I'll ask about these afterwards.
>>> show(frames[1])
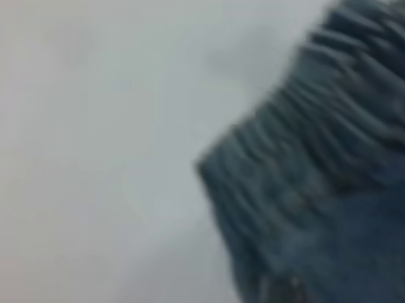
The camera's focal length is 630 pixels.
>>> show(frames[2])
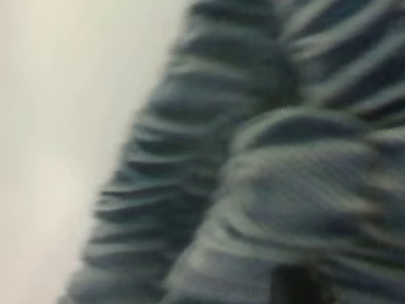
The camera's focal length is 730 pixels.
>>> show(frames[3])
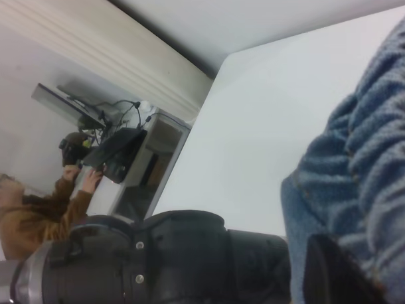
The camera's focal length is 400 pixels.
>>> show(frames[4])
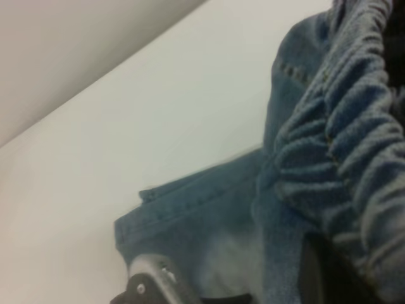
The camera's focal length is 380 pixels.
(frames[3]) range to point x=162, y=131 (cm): 155.6
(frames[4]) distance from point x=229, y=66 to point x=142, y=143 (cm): 16.1
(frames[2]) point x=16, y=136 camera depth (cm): 20.3
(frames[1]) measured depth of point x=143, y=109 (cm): 37.0
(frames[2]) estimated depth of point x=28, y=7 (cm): 19.2
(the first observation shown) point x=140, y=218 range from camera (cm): 35.0
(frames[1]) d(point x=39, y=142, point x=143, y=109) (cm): 9.1
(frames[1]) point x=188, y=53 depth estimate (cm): 35.9
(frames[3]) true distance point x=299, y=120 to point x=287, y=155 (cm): 5.9
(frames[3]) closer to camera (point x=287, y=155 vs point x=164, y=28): point x=287, y=155
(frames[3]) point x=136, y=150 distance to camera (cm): 157.9
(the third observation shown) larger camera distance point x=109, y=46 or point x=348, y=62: point x=109, y=46
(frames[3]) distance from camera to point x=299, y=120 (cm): 63.4
